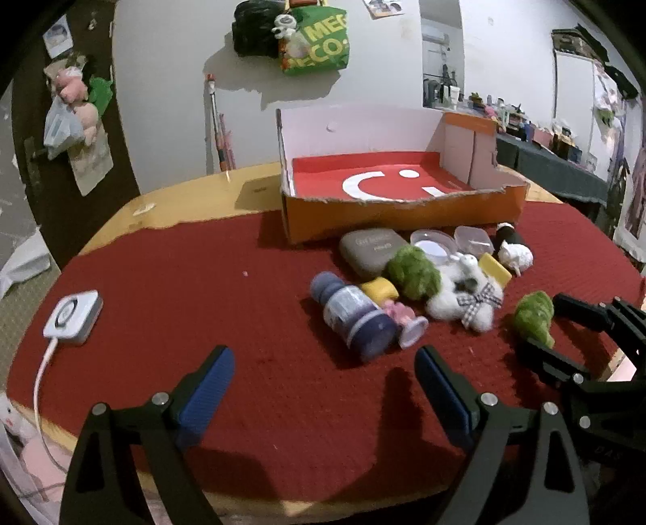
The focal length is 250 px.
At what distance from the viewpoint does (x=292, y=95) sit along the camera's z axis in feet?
3.294

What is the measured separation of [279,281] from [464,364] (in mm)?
139

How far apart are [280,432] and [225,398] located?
0.036 m

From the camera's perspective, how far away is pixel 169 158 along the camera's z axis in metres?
1.102

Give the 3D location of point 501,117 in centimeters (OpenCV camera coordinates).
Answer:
(100.0, -91.3, 89.6)

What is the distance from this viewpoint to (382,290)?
5.89 inches

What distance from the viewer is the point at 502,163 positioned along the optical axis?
722 millimetres

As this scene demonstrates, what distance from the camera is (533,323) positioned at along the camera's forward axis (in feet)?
0.361

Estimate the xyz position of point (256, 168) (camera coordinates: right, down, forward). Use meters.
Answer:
(-0.135, -0.224, 0.451)

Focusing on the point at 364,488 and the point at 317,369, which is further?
the point at 317,369

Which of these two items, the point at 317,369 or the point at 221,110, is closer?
the point at 317,369

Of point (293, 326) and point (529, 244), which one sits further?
point (529, 244)

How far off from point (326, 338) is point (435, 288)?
0.075m

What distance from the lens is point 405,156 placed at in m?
0.361

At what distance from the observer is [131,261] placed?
22.9 centimetres

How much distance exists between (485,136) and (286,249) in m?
0.308

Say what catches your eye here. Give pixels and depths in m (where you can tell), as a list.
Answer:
- green plush (414,274): 0.148 m
- blue bottle (355,319): 0.123 m
- orange cardboard box (404,209): 0.188 m
- grey pouch (370,250): 0.176 m
- cable (48,349)
- checked bow (464,299): 0.140 m

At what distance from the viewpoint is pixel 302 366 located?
0.429ft
